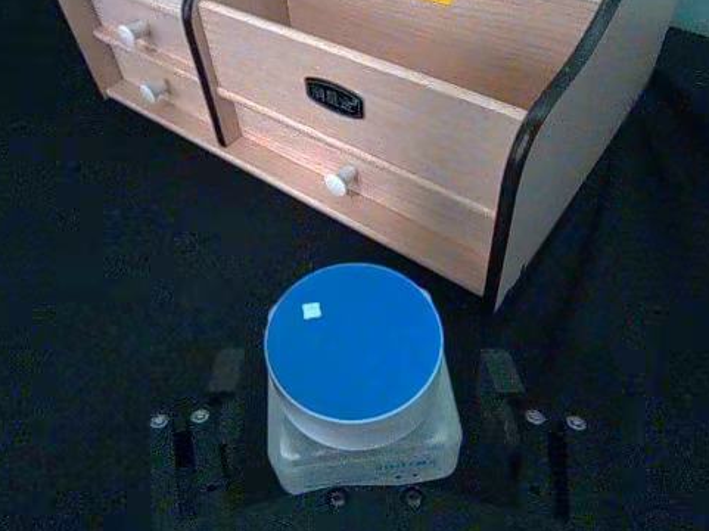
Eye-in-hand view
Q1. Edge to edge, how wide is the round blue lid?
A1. 2.1 inches

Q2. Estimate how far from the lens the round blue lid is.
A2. 6.8 inches

